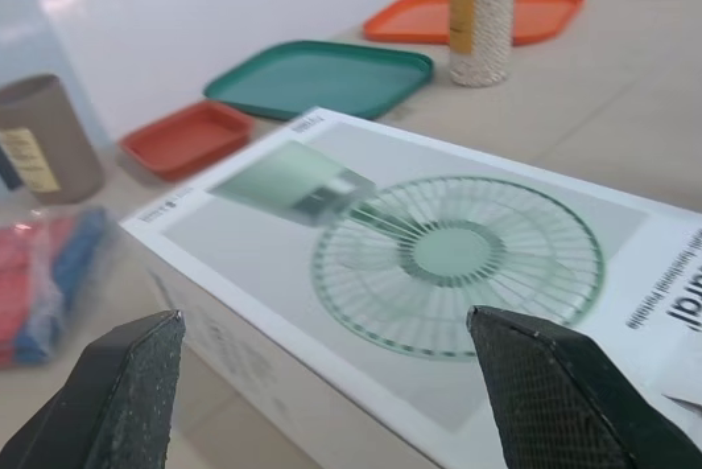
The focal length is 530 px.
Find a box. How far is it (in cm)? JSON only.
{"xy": [434, 295], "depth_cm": 18.8}
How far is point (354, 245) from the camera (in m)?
0.216
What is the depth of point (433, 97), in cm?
52.3
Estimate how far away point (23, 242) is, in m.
0.408
